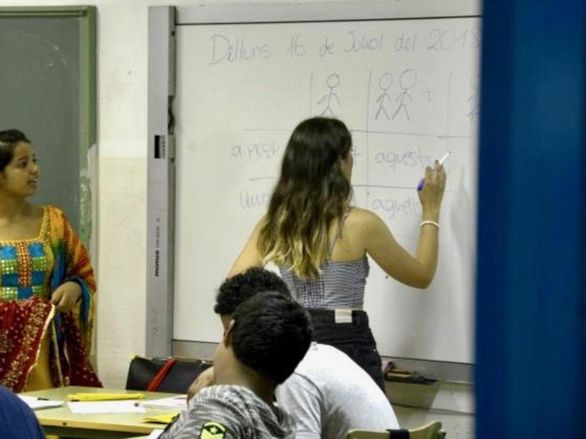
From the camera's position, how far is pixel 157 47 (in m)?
7.93

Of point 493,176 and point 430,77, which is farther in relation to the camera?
point 430,77

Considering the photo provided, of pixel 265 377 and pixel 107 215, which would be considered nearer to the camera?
pixel 265 377

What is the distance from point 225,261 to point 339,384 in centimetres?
325

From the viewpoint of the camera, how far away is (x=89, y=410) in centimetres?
629

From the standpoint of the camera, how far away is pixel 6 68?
28.0ft

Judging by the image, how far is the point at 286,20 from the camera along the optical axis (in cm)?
759

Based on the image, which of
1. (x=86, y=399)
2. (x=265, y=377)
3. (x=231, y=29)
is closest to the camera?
(x=265, y=377)

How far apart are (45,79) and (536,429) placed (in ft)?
24.4

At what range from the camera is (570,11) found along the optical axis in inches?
44.5

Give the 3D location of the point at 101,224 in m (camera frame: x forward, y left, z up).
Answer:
(8.38, 0.77, -0.02)

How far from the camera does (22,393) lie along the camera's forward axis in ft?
23.5

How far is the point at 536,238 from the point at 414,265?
5.35m

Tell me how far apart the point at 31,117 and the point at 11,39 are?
0.33m

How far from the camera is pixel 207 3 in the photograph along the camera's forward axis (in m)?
7.86

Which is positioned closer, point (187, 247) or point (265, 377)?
point (265, 377)

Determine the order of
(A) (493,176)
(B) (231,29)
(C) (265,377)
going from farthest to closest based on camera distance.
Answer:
(B) (231,29) > (C) (265,377) > (A) (493,176)

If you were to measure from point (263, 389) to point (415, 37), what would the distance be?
344cm

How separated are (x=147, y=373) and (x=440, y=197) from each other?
1.23 metres

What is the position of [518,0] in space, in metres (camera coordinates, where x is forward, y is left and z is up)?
(1.13, -0.12, 0.12)

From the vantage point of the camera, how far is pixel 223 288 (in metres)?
4.81

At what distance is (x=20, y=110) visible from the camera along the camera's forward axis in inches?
336

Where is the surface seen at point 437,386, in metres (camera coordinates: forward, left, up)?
(7.29, -0.50, -0.58)
